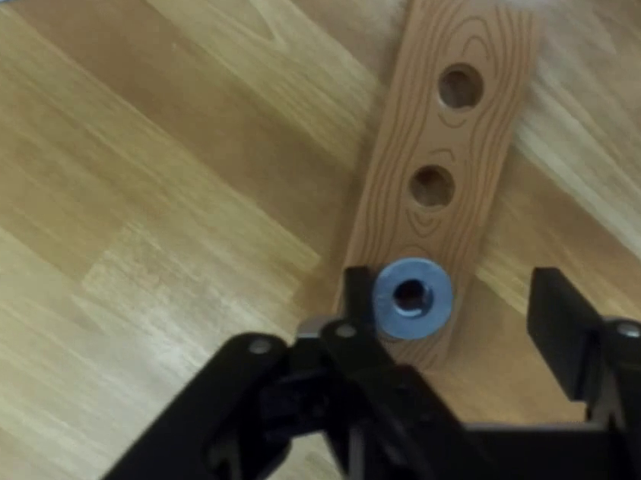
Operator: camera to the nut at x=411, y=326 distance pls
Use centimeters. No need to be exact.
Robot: 17
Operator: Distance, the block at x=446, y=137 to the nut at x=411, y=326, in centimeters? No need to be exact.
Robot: 6
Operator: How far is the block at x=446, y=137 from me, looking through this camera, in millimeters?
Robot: 167
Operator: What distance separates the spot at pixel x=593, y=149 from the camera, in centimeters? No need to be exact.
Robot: 17
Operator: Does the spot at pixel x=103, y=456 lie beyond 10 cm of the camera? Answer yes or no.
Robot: yes
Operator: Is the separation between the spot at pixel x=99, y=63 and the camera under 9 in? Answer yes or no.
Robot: yes
